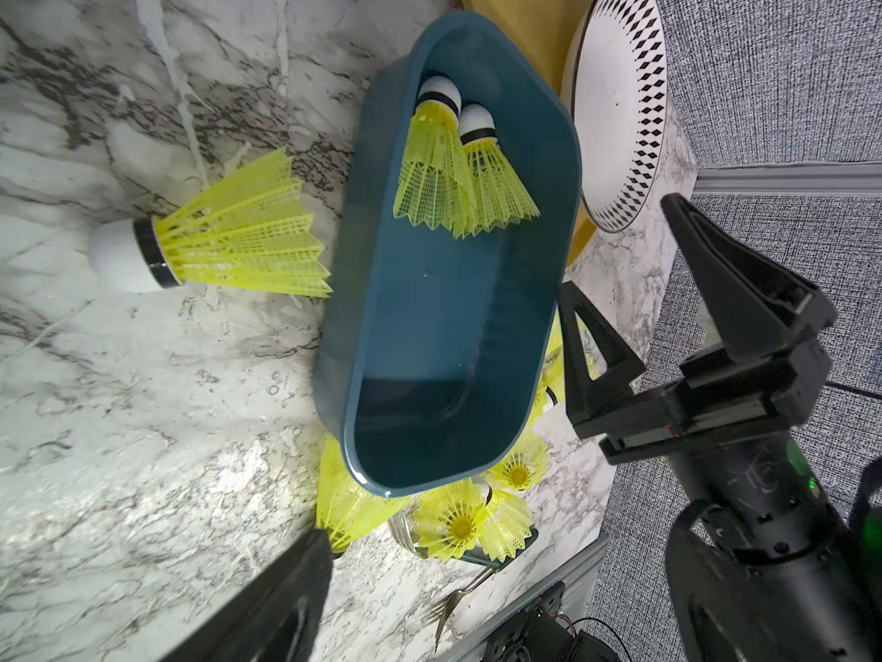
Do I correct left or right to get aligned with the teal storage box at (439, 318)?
left
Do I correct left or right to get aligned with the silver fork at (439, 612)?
left
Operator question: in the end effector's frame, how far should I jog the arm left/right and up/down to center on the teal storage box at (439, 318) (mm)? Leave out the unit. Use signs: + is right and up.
[-40, -30]
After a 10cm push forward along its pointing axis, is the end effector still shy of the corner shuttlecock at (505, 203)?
yes
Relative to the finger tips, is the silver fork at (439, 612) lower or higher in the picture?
lower
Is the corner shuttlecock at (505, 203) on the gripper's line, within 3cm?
no
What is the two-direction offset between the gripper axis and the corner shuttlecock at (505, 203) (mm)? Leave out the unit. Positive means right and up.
[9, 52]
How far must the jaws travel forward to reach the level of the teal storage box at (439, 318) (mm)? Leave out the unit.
201
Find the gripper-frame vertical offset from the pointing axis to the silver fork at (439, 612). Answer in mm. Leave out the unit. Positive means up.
-325
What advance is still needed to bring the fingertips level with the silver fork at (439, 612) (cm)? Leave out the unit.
16.1
